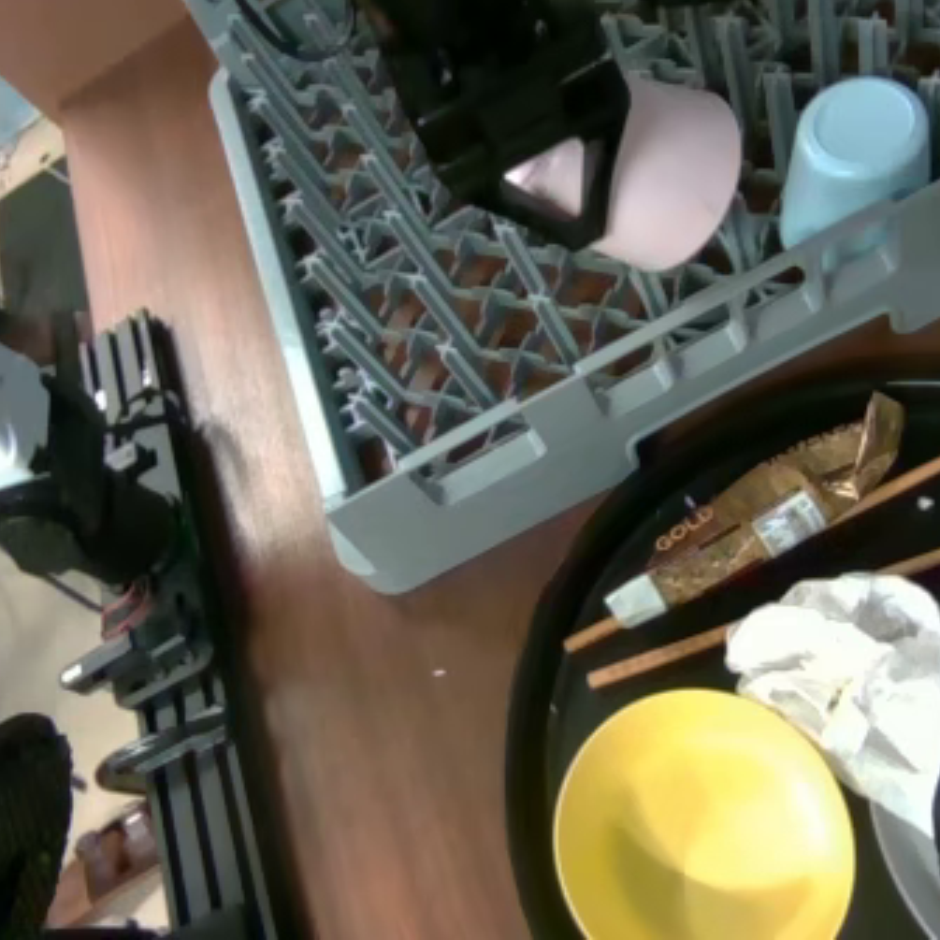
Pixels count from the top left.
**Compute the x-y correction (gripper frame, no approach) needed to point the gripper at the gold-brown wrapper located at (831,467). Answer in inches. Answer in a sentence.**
The sideways and vertical offset from the gripper's axis to the gold-brown wrapper located at (831,467) is 6.3 inches to the right and 5.0 inches down.

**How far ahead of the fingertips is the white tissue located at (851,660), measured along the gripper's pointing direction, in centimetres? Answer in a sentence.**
Ignoring sideways offset, the white tissue located at (851,660) is ahead of the fingertips along the tool axis by 22.8 centimetres.

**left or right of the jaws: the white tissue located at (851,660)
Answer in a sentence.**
In the photo, the white tissue located at (851,660) is found to the right of the gripper.

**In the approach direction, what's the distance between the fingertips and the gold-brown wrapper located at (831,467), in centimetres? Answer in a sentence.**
The approach depth from the fingertips to the gold-brown wrapper located at (831,467) is about 32.4 centimetres.

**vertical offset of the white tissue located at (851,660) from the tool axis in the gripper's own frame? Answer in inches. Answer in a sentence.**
In the gripper's frame, the vertical correction needed to align with the white tissue located at (851,660) is 6.6 inches down.

